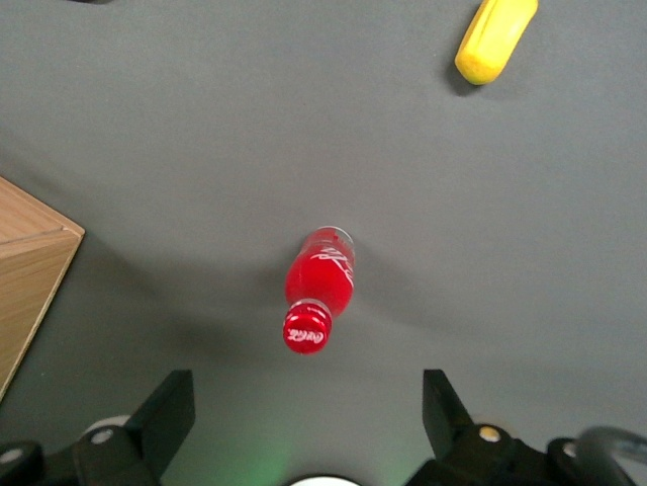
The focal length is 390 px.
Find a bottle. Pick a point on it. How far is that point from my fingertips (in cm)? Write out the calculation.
Where the fingertips would meet: at (303, 377), depth ≈ 15.5 cm
Bottle: at (319, 275), depth ≈ 27.3 cm
Ahead = object depth − fingertip depth = 27.3 − 15.5 = 11.8 cm
Right of the fingertips ≈ 0.4 cm
Down from the fingertips ≈ -3.1 cm
Straight-line distance = √(ahead² + right² + down²) = √(11.8² + 0.4² + (-3.1)²) = 12.2 cm
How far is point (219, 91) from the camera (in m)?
0.370
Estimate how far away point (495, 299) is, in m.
0.404
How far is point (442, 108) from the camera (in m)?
0.362
